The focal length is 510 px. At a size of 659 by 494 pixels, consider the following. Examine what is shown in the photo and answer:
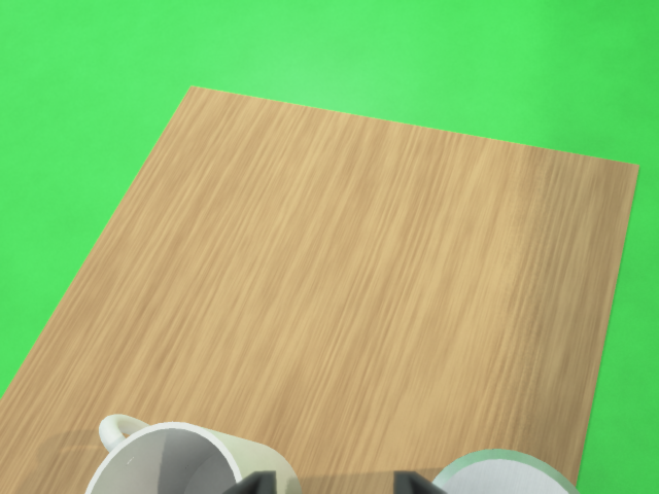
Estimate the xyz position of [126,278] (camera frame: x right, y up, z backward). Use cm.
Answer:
(-16.6, -2.6, -41.5)

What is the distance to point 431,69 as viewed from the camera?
445 mm

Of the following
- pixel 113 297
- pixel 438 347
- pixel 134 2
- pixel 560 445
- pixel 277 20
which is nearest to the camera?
pixel 560 445

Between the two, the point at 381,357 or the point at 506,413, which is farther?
the point at 381,357

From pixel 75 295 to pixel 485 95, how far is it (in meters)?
0.38

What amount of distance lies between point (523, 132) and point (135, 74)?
386mm

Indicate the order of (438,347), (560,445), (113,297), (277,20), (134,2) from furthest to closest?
1. (134,2)
2. (277,20)
3. (113,297)
4. (438,347)
5. (560,445)

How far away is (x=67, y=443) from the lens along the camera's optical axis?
0.36 m

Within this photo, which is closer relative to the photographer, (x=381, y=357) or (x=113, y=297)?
(x=381, y=357)

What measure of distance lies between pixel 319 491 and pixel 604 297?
220mm

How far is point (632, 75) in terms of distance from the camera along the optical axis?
1.311 ft

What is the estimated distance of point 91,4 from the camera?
598 mm

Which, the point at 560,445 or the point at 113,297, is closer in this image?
the point at 560,445

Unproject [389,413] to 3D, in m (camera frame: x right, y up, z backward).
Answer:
(0.039, -0.107, -0.326)

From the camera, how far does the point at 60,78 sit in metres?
0.55

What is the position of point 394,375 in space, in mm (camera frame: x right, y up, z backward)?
(43, -85, -336)

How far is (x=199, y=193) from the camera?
1.435 feet

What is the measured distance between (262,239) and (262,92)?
0.16m

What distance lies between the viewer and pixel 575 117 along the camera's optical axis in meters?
0.39

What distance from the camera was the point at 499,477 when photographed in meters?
0.19

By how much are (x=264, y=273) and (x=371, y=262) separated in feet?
0.27

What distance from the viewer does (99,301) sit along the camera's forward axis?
16.19 inches

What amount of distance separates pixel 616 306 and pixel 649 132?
14.2 cm
